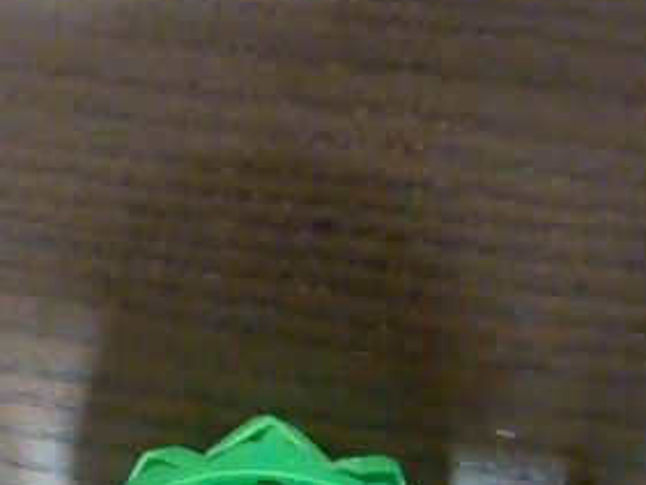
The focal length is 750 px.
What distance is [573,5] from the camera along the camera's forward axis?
89mm

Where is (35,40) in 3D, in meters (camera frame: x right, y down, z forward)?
(-0.035, -0.025, 0.087)

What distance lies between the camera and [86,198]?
0.091m

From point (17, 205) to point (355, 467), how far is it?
5.4cm

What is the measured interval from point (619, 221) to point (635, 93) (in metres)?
0.015

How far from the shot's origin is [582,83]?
9.1 cm

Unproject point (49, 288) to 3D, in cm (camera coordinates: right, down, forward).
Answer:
(-3.6, 0.6, 9.3)

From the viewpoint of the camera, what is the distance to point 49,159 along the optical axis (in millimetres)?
90

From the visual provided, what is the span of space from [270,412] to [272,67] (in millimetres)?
43

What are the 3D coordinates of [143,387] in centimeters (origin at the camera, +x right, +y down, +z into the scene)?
(-2.4, 1.9, 9.6)

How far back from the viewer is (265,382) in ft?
0.316

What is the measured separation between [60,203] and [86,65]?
1.7cm

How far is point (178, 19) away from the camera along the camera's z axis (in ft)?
0.286

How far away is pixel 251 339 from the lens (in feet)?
0.312

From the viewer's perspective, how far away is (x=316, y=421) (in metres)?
0.097

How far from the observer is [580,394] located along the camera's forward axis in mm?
98
